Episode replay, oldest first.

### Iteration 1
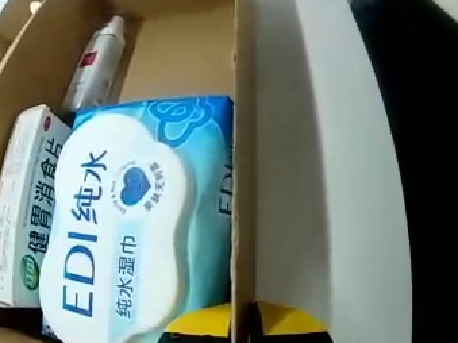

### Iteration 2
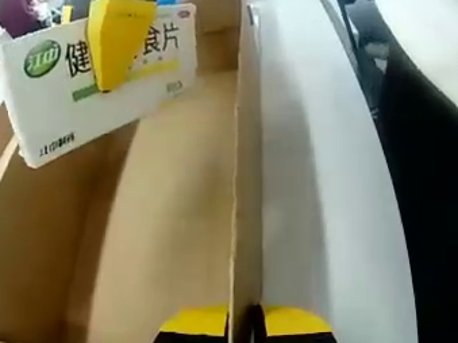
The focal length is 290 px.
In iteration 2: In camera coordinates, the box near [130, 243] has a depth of 19.7 centimetres.

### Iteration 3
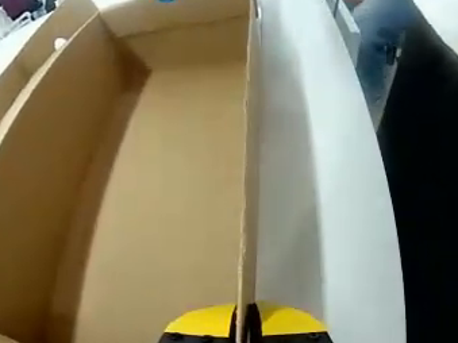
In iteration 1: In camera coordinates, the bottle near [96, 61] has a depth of 20.1 centimetres.
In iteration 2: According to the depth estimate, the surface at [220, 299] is 15.8 centimetres from the camera.
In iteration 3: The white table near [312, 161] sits 20.3 centimetres from the camera.
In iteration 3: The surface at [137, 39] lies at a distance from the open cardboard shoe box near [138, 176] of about 14.6 centimetres.
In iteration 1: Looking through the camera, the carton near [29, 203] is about 13.0 centimetres away.
